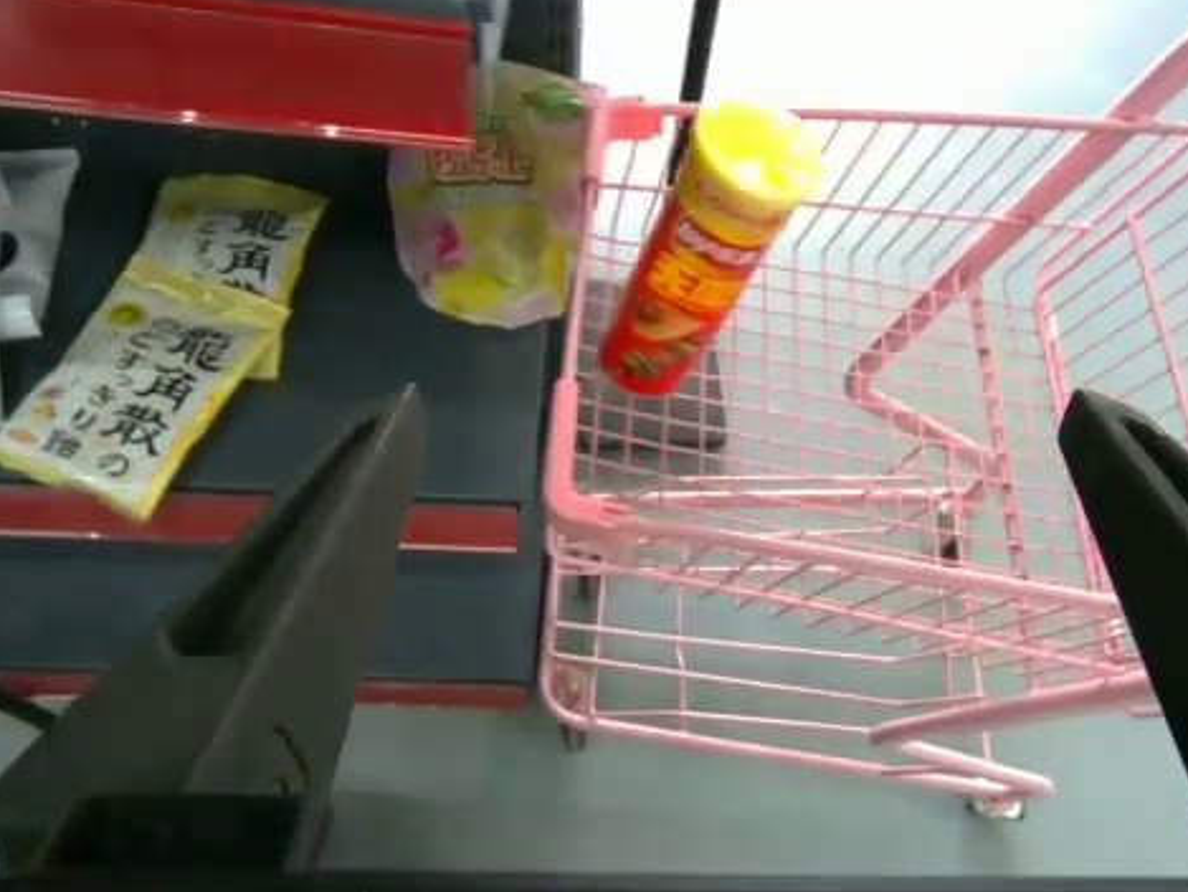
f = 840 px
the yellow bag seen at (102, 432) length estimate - 18.0 centimetres
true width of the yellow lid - 6.4 centimetres
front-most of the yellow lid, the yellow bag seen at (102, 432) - The yellow lid
